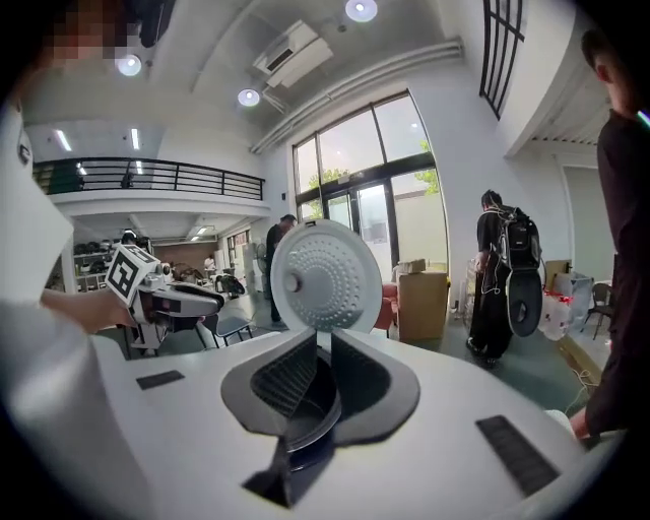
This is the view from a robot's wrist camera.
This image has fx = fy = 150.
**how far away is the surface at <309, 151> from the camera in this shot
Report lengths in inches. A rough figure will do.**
153 inches

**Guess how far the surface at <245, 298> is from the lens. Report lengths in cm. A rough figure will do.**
398 centimetres

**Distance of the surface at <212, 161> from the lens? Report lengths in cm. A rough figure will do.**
336 centimetres

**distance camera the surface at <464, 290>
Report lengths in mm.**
1787 millimetres

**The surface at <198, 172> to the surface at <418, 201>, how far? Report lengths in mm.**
5241 millimetres

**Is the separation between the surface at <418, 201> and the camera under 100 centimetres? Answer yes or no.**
no

